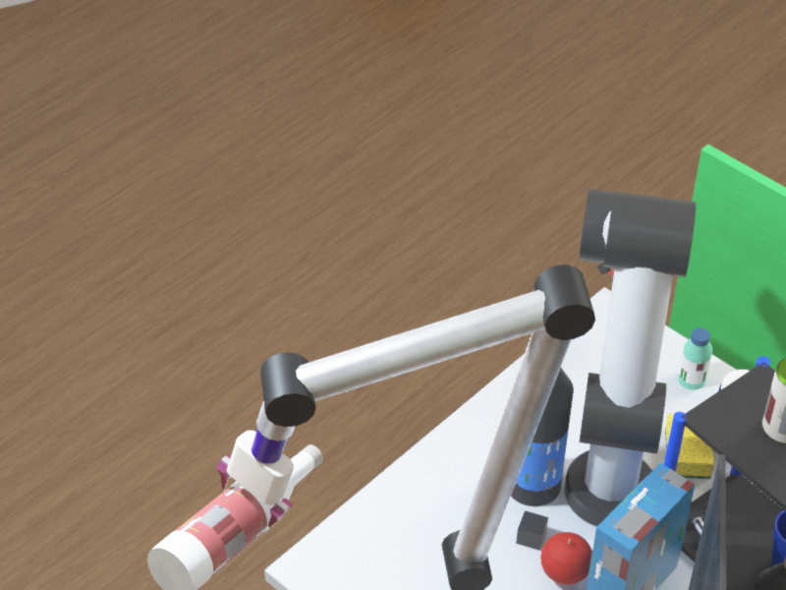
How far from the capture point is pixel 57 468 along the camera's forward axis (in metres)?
3.61

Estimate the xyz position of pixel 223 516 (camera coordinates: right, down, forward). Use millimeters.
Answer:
(-219, 286, 2293)

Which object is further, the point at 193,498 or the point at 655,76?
the point at 655,76

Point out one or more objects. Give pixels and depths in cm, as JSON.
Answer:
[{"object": "bottle", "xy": [219, 532], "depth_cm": 227.7}]

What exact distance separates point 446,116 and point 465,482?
1742 mm

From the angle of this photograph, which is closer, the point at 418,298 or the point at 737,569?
the point at 737,569

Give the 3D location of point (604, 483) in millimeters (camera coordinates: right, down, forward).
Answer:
(326, 290, 2732)

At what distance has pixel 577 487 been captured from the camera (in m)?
2.77

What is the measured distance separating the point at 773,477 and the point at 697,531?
0.890 feet

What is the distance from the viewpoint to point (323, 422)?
145.79 inches

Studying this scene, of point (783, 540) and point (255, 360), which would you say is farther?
point (255, 360)

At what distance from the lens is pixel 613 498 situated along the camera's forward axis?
275.2cm

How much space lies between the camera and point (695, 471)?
282.2 cm

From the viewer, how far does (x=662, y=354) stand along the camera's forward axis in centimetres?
302.2

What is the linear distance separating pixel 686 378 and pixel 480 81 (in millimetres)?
1710

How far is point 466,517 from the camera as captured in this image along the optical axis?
8.005ft

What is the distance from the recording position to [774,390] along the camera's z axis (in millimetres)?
2487

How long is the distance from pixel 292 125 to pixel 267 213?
0.32m
